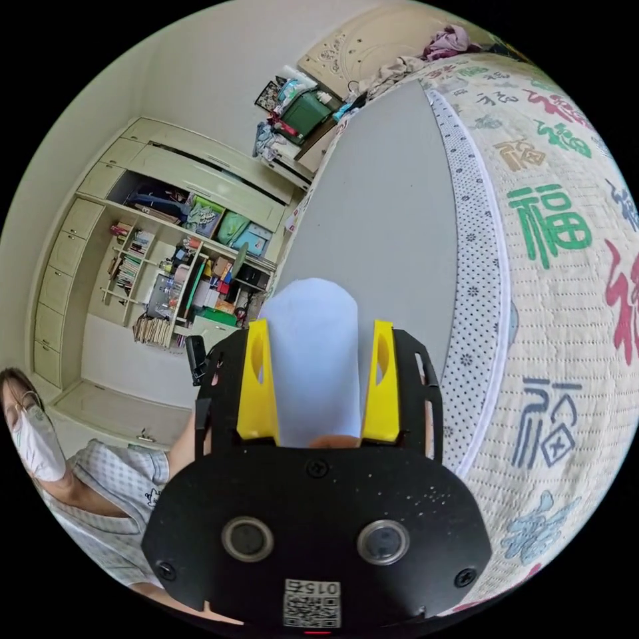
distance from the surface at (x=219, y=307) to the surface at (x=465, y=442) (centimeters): 282
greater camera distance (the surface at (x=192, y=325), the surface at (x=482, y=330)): surface at (x=192, y=325)
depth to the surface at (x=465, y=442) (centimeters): 12
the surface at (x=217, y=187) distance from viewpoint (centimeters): 186
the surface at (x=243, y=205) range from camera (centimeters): 212
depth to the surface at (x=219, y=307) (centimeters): 243
